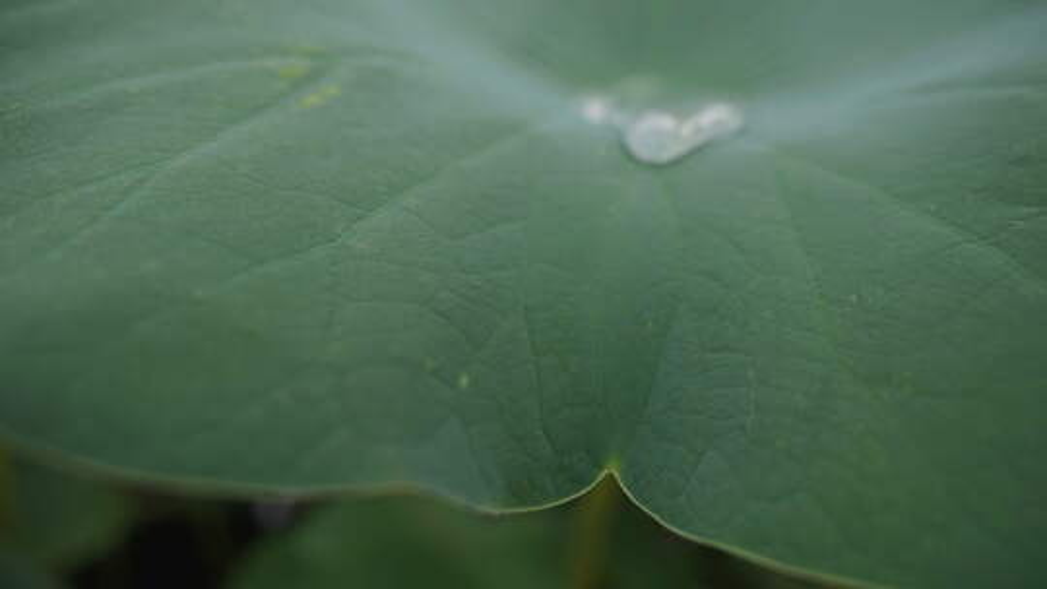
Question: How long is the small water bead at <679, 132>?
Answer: 0.028 m

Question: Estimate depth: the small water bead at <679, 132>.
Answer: 0.327 m

